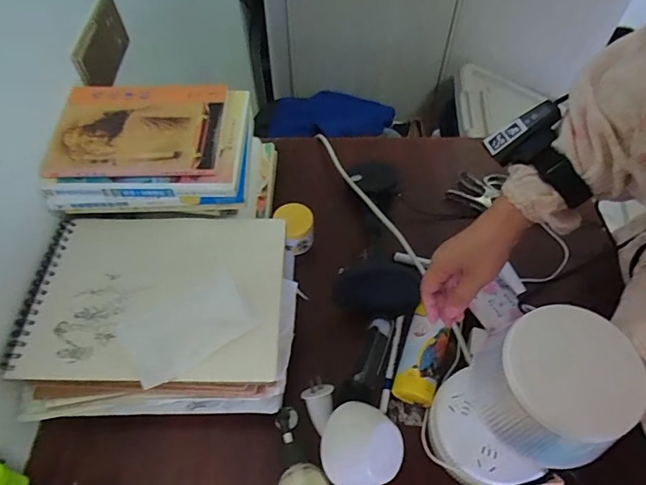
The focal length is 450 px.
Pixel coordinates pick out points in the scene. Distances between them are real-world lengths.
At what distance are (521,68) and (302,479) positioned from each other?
1192 mm

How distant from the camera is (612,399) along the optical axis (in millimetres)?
322

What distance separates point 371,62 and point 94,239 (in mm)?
1134

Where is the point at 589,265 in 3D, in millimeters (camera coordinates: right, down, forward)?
(384, 33, 645)

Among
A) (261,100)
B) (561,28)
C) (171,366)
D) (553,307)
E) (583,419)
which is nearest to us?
(583,419)

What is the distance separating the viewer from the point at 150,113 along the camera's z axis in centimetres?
59.8

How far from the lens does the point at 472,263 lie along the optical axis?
444 mm

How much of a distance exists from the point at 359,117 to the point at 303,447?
96.5cm

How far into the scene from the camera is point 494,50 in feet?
3.877

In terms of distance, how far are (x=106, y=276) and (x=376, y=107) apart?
955mm

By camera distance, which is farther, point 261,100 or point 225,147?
point 261,100

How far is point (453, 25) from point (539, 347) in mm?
1035

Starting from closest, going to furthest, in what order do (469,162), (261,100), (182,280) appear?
(182,280) < (469,162) < (261,100)

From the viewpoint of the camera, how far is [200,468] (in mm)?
539

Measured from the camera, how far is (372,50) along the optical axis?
4.666ft

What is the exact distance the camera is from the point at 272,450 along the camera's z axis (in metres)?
0.529

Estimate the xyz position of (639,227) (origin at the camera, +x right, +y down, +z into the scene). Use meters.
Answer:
(0.438, -0.021, 0.620)

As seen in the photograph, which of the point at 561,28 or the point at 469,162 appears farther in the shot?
the point at 561,28

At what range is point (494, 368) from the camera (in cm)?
51.0

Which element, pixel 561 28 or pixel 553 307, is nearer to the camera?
pixel 553 307

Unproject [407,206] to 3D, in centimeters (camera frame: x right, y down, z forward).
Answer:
(13.5, -5.7, 72.1)

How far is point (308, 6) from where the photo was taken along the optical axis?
1.180 metres

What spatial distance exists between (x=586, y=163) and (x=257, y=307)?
0.364 m
